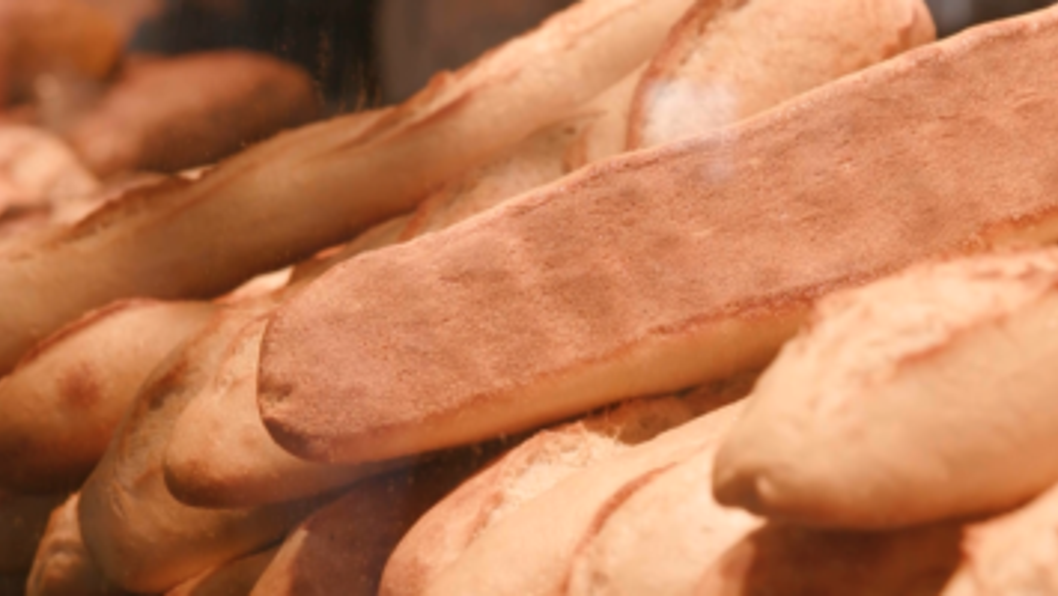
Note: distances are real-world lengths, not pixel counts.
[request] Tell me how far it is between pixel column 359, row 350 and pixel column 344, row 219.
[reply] 1 foot
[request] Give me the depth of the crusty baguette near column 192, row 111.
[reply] 5 feet
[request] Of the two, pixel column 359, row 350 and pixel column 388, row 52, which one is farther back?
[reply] pixel column 388, row 52
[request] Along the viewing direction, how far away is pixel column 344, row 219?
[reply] 5 feet
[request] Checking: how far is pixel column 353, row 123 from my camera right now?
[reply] 5 feet
